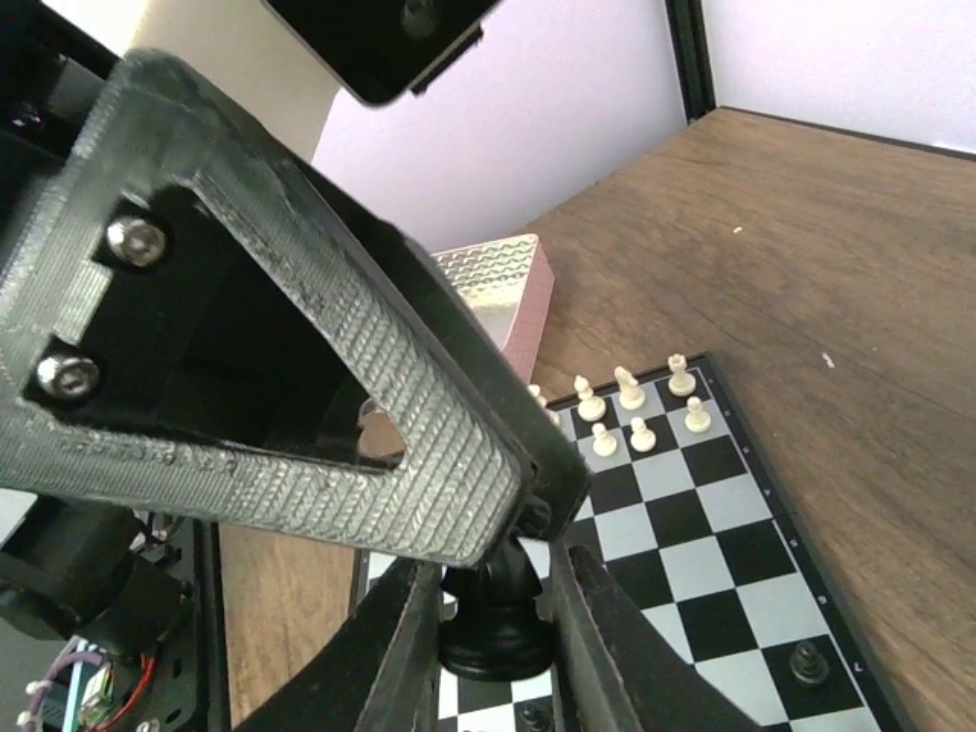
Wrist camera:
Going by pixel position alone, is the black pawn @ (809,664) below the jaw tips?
Yes.
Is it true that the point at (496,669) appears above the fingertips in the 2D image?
No.
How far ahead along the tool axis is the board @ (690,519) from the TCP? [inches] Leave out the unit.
8.0
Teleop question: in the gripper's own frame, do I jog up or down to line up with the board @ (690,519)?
down
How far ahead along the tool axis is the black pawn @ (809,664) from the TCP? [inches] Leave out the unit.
4.4
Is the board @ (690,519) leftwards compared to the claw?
No.
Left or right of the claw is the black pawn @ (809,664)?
right
